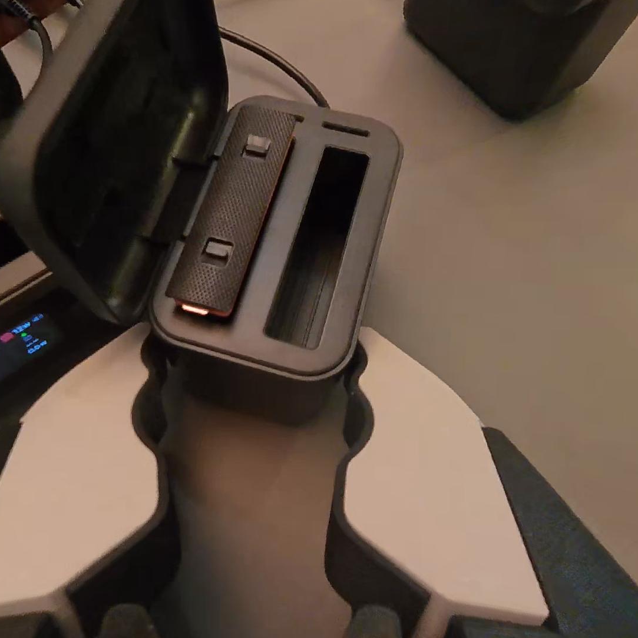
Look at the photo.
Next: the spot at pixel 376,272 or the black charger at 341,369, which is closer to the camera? the black charger at 341,369
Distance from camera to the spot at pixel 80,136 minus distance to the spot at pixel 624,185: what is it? about -12.1 cm
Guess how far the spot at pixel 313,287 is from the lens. about 12.3 cm
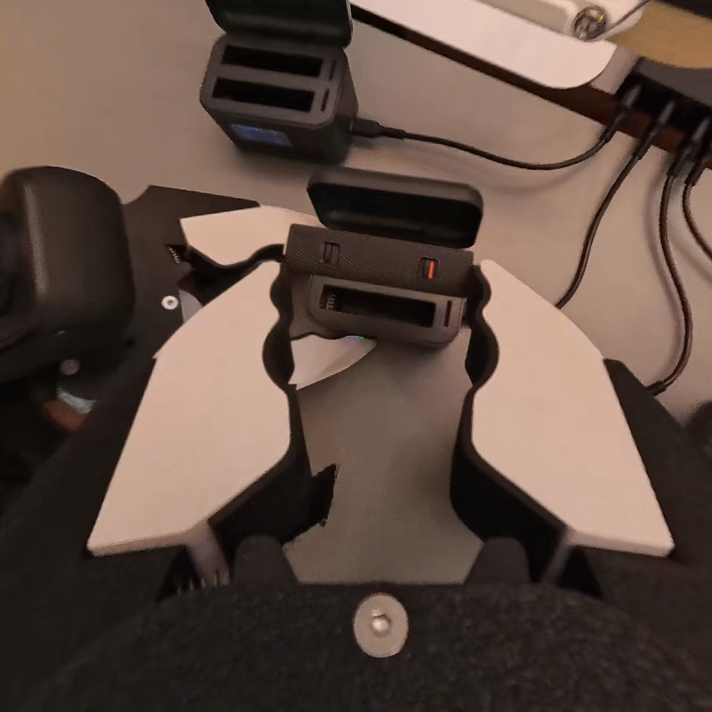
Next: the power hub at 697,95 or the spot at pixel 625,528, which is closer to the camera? the spot at pixel 625,528
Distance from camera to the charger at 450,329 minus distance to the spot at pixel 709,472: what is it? about 13.5 cm
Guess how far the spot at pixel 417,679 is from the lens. about 5.0 cm
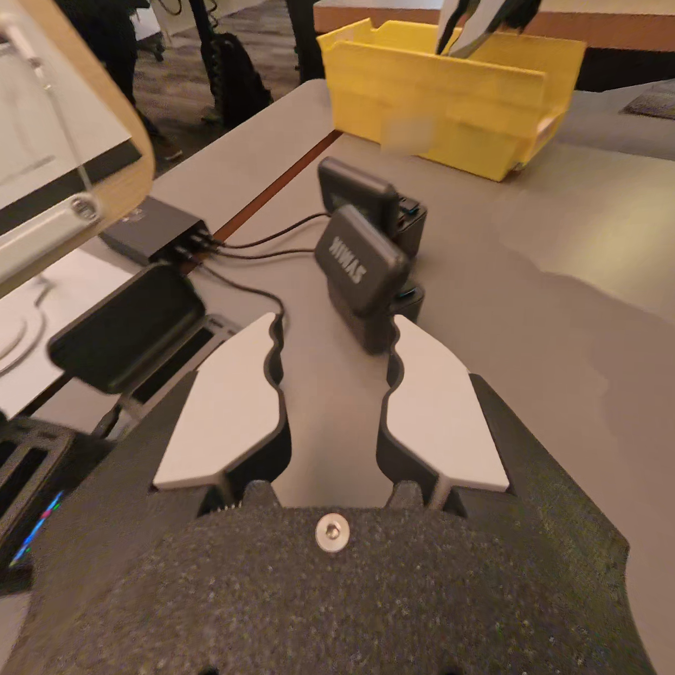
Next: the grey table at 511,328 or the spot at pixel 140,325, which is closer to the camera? the spot at pixel 140,325
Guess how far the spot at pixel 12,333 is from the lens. about 24.0 cm
